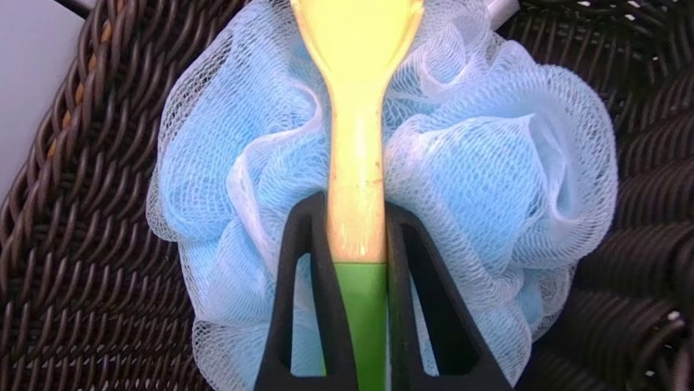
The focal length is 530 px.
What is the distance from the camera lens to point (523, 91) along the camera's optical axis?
0.517 ft

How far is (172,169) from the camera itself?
0.17 metres

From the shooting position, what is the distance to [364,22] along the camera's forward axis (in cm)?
14.9

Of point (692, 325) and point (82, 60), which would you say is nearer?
point (692, 325)

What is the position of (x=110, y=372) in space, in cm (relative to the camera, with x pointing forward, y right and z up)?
(21.0, -10.0, -7.4)

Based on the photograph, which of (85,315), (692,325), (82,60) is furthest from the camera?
(85,315)

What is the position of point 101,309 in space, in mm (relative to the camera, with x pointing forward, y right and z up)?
(196, -96, -44)

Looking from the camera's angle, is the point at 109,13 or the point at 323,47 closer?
the point at 323,47

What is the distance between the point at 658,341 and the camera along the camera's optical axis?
11.2 cm

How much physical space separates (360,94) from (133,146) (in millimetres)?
90

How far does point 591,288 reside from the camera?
0.16 m

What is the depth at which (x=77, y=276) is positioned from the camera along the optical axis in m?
0.18

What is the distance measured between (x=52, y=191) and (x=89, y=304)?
49 millimetres

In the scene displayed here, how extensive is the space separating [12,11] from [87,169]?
0.170 ft

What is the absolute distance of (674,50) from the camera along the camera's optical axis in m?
0.18

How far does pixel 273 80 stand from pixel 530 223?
0.09 m

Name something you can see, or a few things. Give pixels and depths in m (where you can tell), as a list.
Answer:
- yellow pasta spoon (357, 98): 0.147 m
- dark brown basket (40, 278): 0.174 m
- blue mesh bath sponge (487, 181)

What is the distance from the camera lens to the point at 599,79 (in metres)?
0.21
